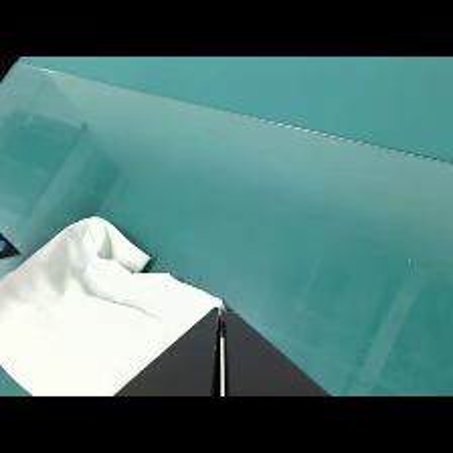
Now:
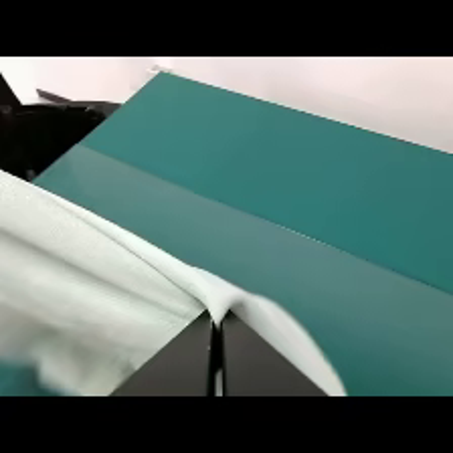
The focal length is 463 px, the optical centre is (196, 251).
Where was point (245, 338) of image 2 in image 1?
on the gripper
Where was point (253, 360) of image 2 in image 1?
on the gripper
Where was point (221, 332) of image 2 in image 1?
on the gripper
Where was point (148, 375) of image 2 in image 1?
on the gripper
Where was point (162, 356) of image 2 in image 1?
on the gripper
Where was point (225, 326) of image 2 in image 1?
on the gripper
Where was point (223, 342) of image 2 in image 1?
on the gripper
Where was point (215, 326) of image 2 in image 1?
on the gripper
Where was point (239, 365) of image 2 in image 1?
on the gripper
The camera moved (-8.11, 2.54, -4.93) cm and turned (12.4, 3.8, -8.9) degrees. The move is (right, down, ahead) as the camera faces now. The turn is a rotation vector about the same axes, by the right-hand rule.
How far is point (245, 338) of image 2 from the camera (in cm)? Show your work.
Same point in image 1: it moves with the camera, so can't triangulate
Depth by eye ~ 13.5 cm
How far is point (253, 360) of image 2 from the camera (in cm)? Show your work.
Same point in image 1: it moves with the camera, so can't triangulate
Depth by eye ~ 12.1 cm
